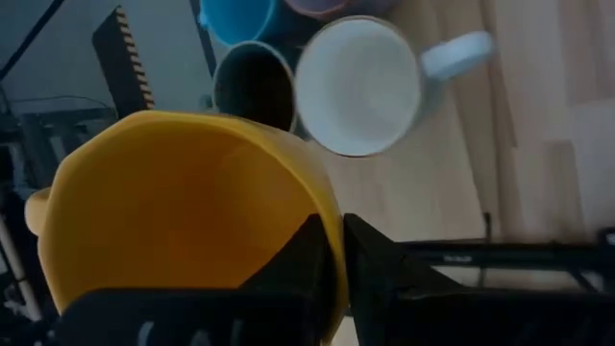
[request] Which of the two, the point at (102, 243) or the point at (554, 112), is further from the camera?
[reply] the point at (554, 112)
[request] How far from the camera would you say the point at (592, 112) is? No need to be exact.
[reply] about 27 cm
[request] Estimate the camera's range to the point at (518, 117). No need to be exact.
[reply] about 30 cm
[request] Please report the distance between the lens and the point at (595, 116). No need to be exact.
[reply] about 27 cm
[request] The point at (455, 193) is how far from the camera? No need to be exact.
[reply] about 30 cm
[request] Depth reading at the point at (97, 203)? No need to be exact.
[reply] about 11 cm
